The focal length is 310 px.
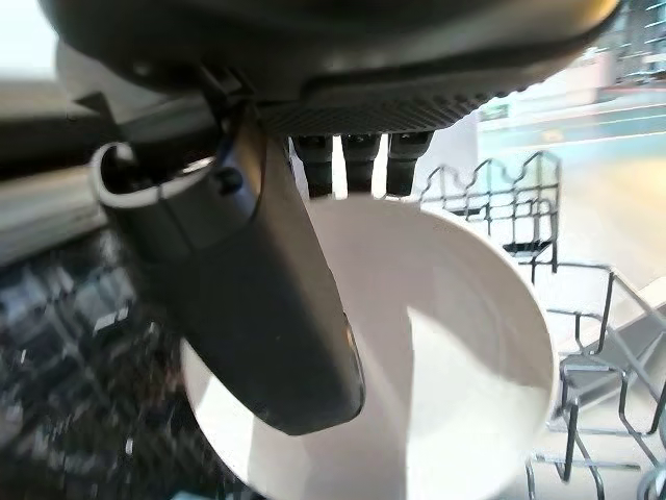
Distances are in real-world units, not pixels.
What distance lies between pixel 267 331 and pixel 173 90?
51 mm

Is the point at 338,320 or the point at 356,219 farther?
the point at 356,219

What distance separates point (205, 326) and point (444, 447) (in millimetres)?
155

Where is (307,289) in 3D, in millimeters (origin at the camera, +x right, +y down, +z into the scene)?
(-6, 7, 77)

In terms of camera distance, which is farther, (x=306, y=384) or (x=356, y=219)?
(x=356, y=219)

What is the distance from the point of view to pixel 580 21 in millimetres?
49

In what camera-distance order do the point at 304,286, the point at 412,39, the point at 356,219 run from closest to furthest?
1. the point at 412,39
2. the point at 304,286
3. the point at 356,219

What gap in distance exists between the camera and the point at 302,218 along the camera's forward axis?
76mm

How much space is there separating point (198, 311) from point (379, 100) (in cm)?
5.8

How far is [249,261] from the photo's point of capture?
2.39 inches

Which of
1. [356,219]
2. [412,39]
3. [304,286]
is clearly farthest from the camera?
[356,219]

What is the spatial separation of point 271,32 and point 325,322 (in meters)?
0.063

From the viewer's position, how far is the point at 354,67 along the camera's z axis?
0.054 m

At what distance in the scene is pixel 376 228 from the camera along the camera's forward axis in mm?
144

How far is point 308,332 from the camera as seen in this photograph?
0.261ft

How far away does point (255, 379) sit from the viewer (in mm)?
83

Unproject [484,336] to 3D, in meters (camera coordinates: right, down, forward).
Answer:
(0.078, 0.039, 0.162)

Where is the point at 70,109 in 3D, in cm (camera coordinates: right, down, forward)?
(-14.2, -8.2, 17.0)

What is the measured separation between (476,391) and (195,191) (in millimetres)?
172

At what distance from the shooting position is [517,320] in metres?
0.154

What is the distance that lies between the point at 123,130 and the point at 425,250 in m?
0.124

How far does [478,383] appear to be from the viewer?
167 mm

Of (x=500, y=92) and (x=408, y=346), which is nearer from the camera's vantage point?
(x=500, y=92)
